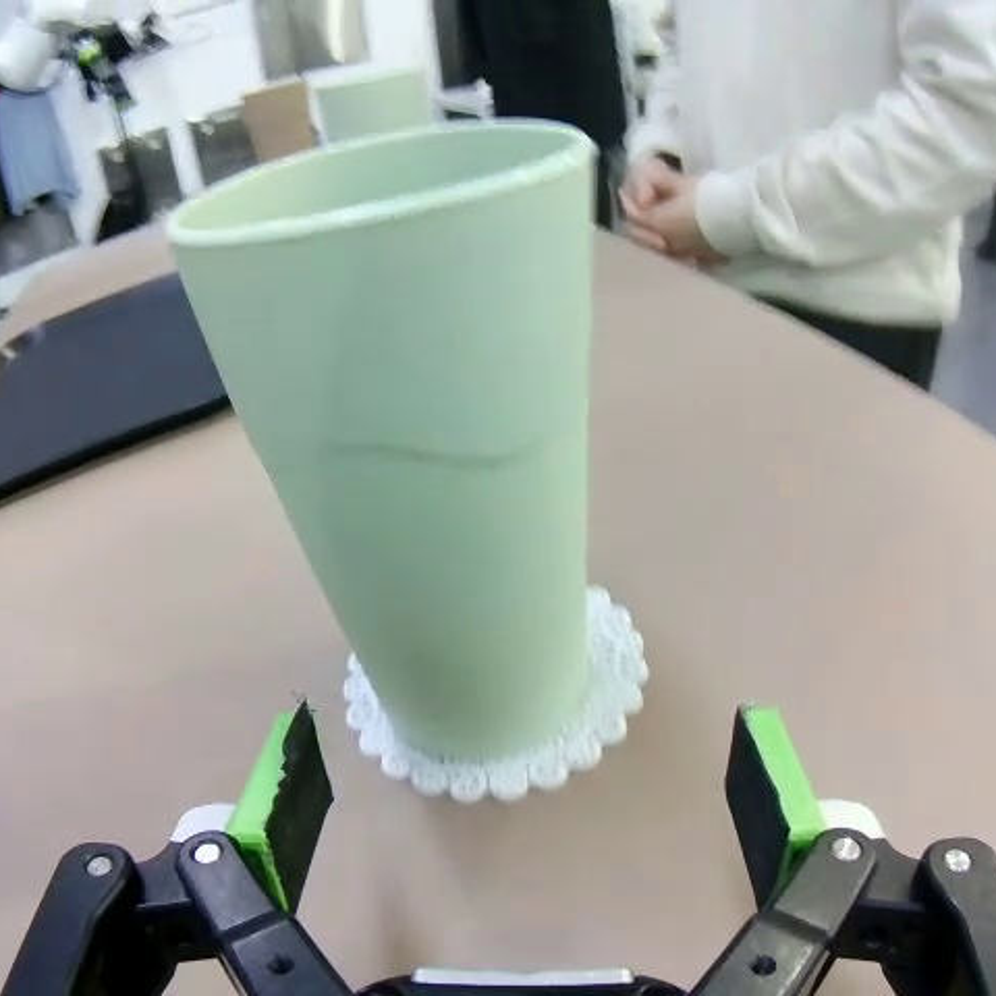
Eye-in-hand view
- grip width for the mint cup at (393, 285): 7.0 cm
